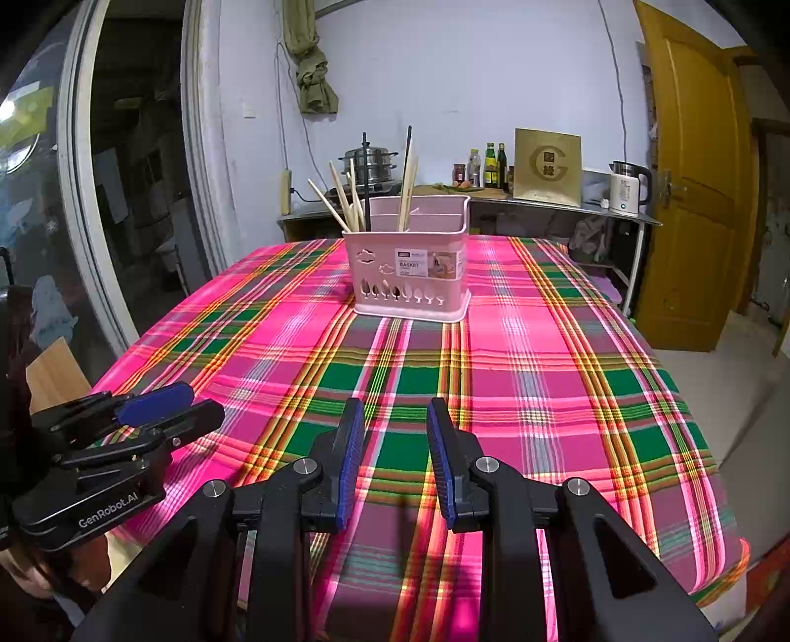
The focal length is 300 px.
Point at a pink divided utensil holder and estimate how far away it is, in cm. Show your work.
Pixel: (413, 272)
Opposite edges: (348, 258), (465, 258)
Apparent size = 465 - 348 = 117 px
Actual size ≈ 14.2 cm
Distance from the camera = focal length * actual size / apparent size = 300 * 14.2 / 117 = 36.4 cm
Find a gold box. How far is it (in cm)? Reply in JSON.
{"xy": [547, 175], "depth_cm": 100.1}
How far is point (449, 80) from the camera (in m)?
1.21
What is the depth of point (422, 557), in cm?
14.3
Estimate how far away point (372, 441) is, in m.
0.23
